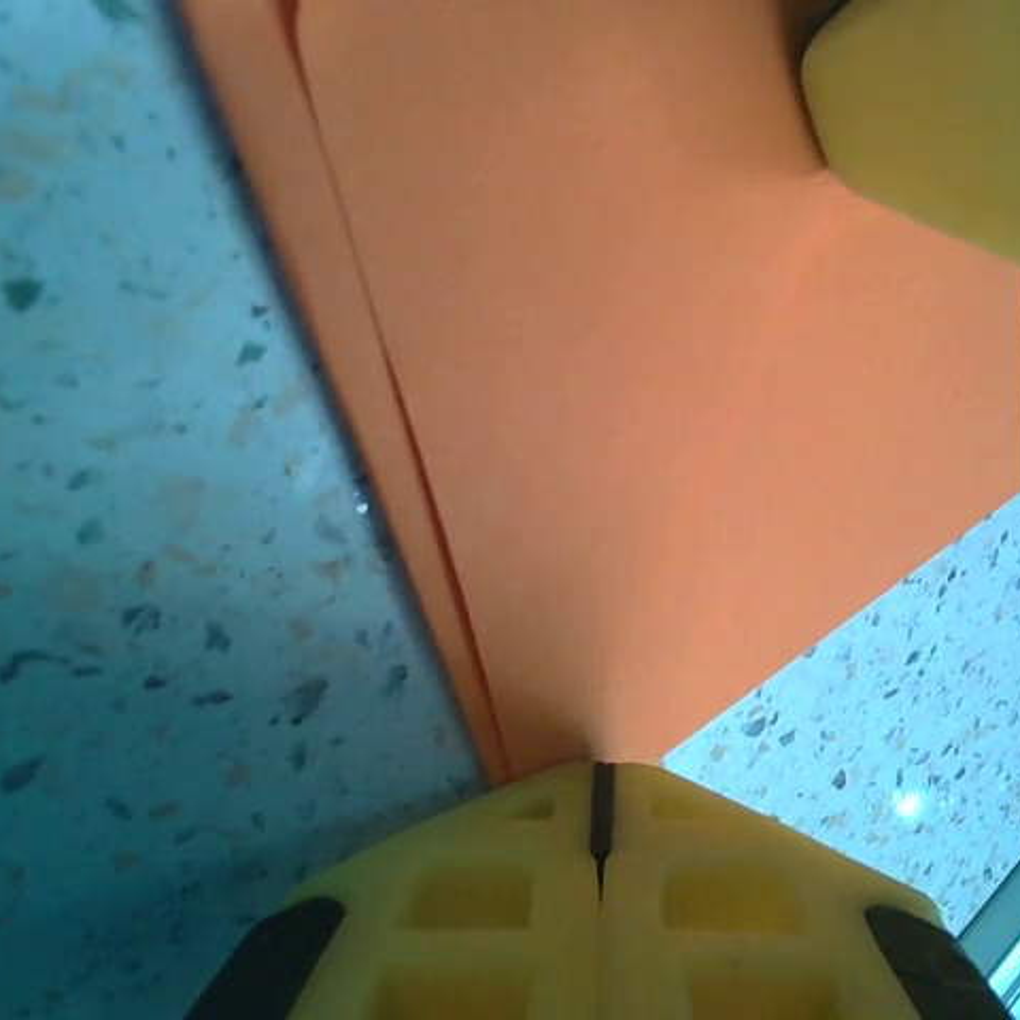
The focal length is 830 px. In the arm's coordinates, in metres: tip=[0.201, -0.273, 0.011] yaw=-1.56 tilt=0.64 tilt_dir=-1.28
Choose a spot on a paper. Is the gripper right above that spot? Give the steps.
Paper: pixel (655, 383)
Where the gripper would land: (590, 802)
Gap right in the picture ~ 0.007 m
Gap up in the picture ~ 0.048 m
Picture right, in the arm's axes = (cos(yaw), sin(yaw)) = (cos(-1.56), sin(-1.56)) = (0.011, -1.000)
Picture up, in the arm's axes = (-sin(yaw), cos(yaw)) = (1.000, 0.011)
Move = gap right * picture right + gap up * picture up = 0.007 * (0.011, -1.000) + 0.048 * (1.000, 0.011) = (0.048, -0.006) m
Goal = tip + move = (0.201, -0.273) + (0.048, -0.006) = (0.249, -0.279) m
Distance to move = sqrt(0.048**2 + (-0.006)**2) = 0.048 m
Lined up (within 0.02 m)? 0.048 >= 0.02, so no
